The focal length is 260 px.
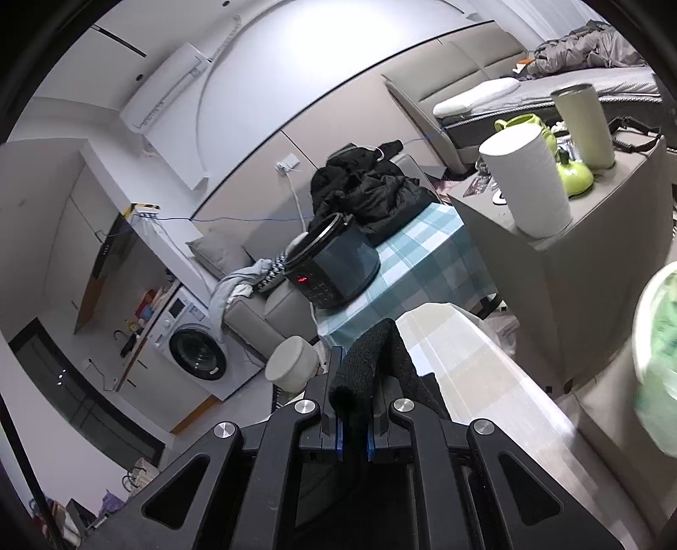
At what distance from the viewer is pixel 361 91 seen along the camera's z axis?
1943 mm

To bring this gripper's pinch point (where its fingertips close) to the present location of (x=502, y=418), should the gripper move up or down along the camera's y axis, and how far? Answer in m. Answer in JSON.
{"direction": "down", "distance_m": 0.096}

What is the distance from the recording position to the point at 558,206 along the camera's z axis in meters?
0.263

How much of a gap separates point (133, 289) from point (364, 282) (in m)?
2.569

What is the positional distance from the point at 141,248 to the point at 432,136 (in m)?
2.937

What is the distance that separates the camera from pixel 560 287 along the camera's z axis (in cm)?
31.4

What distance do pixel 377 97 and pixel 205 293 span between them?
91.54 inches

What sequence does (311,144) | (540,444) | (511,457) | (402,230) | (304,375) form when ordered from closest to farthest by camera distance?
(511,457)
(540,444)
(402,230)
(304,375)
(311,144)

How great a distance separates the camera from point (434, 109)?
1777 mm

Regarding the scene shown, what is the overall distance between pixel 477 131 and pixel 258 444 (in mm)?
2092

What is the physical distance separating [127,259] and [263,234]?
5.080 ft

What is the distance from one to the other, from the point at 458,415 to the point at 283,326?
148.4 cm

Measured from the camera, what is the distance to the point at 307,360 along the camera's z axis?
1431 mm

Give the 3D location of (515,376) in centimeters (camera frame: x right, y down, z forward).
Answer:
(18.6, 9.5, 23.2)

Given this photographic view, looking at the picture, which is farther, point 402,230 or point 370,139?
point 370,139

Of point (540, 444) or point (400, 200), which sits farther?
point (400, 200)

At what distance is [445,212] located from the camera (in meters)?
0.870

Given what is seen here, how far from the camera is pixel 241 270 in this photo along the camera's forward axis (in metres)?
1.645

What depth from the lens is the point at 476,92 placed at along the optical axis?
5.211 feet

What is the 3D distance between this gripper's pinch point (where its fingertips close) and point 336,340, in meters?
0.703

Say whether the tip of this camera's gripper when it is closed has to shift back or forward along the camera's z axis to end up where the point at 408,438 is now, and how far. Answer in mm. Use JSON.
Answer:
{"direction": "back", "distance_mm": 60}

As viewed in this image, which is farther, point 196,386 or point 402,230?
point 196,386

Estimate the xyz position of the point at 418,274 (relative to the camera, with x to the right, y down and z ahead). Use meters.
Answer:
(0.218, -0.048, 0.777)

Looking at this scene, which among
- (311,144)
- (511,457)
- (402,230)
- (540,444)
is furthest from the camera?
(311,144)

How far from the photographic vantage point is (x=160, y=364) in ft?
6.280

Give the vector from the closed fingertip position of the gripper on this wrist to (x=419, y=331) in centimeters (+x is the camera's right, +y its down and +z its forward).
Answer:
(11.3, 2.9, 26.8)

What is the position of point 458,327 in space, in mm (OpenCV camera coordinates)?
(159, 53, 346)
